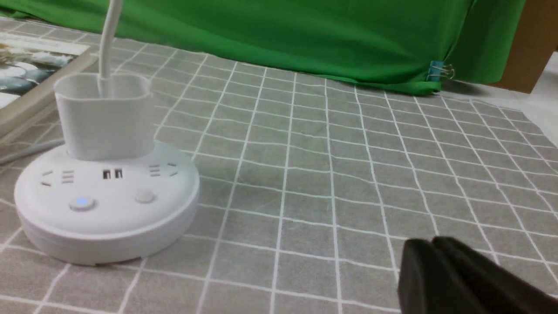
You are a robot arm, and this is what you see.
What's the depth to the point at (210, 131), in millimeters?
I'd say 434 mm.
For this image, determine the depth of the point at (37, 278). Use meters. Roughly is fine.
It's roughly 0.26 m from the lens.
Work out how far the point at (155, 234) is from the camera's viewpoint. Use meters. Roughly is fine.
About 0.28 m from the camera.
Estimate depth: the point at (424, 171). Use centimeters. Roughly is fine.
Roughly 44 cm.
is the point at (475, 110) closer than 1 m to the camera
yes
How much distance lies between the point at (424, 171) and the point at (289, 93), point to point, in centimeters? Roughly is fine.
About 21 cm.
